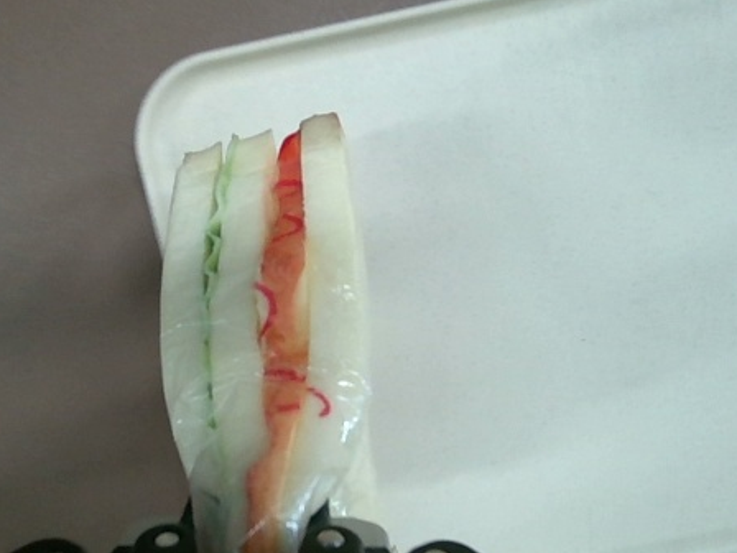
<question>How far does the camera sit from the spot at (551,287)?</question>
<answer>10.9 in</answer>
<question>Any tray in view? Answer yes or no.</question>
<answer>yes</answer>
<question>Measure how far the spot at (356,94) and the spot at (231,5) are from each other.</question>
<answer>2.4 in</answer>
